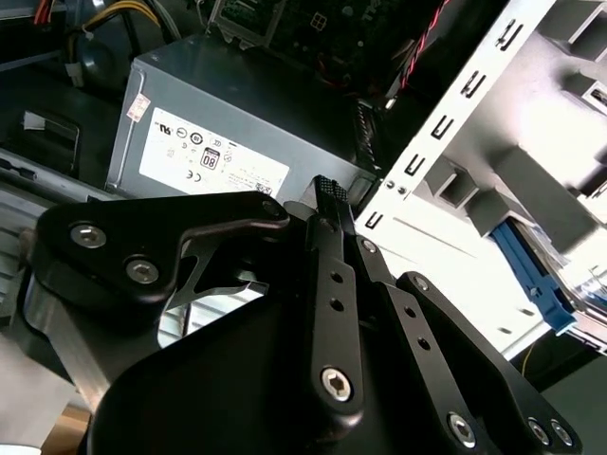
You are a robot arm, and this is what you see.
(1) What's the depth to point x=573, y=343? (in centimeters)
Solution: 164.5 centimeters
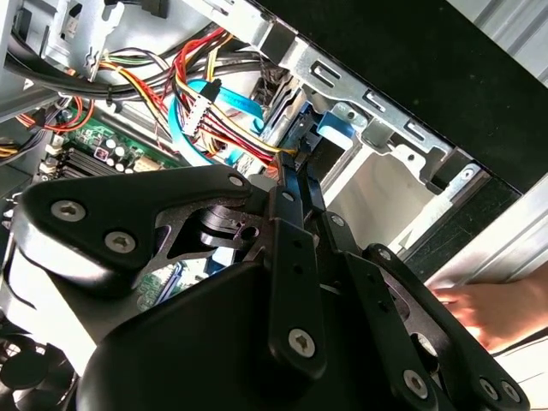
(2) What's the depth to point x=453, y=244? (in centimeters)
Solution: 16.0 centimeters
